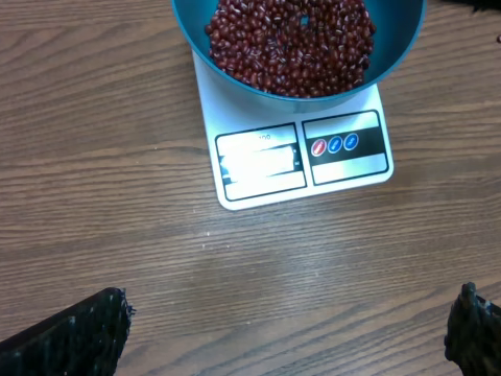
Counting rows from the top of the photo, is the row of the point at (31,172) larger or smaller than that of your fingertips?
The row number is smaller for the point at (31,172).
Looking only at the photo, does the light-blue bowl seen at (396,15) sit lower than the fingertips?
No.
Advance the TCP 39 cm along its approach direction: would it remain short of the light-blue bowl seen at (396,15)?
no
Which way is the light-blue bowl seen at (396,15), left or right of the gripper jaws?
Relative to the end effector, the light-blue bowl seen at (396,15) falls on the right.
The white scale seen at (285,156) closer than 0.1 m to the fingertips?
no
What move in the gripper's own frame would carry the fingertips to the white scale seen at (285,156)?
Measured from the fingertips in the tool frame, the white scale seen at (285,156) lies 0.7 cm to the left, 2.9 cm down and 19.8 cm forward.
